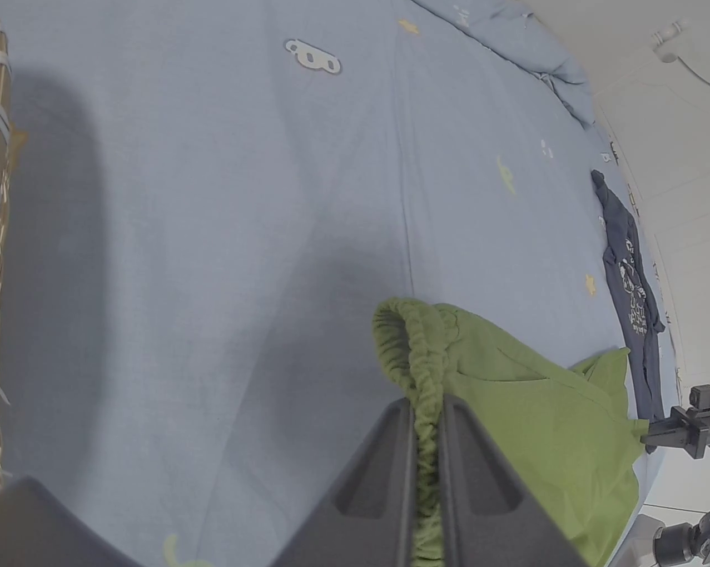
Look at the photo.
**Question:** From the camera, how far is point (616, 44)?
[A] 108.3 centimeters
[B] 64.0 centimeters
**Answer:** [B] 64.0 centimeters

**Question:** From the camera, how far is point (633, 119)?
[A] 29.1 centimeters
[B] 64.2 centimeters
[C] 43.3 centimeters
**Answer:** [B] 64.2 centimeters

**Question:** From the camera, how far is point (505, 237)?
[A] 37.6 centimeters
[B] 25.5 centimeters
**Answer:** [B] 25.5 centimeters

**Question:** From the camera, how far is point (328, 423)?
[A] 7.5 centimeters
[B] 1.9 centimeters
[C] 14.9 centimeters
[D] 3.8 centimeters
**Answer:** [C] 14.9 centimeters

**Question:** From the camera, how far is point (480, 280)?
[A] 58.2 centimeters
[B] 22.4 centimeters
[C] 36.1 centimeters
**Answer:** [B] 22.4 centimeters

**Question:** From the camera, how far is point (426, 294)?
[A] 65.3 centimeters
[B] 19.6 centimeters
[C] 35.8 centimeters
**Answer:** [B] 19.6 centimeters

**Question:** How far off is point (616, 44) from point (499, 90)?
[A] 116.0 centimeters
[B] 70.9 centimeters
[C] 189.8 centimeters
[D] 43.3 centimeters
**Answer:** [A] 116.0 centimeters

